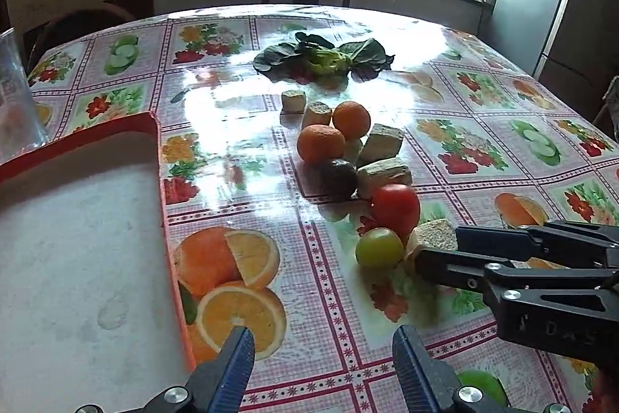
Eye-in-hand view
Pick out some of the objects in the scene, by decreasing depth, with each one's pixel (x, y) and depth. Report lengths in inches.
- green leafy vegetable: [315, 55]; 13.1 in
- orange fruit: [351, 118]; 9.9 in
- orange fruit: [316, 144]; 8.8 in
- dark purple round fruit: [339, 176]; 8.4 in
- red tomato: [396, 207]; 7.7 in
- orange fruit: [255, 255]; 7.4 in
- orange fruit: [203, 261]; 7.2 in
- green tomato: [381, 248]; 7.0 in
- orange fruit: [229, 305]; 6.6 in

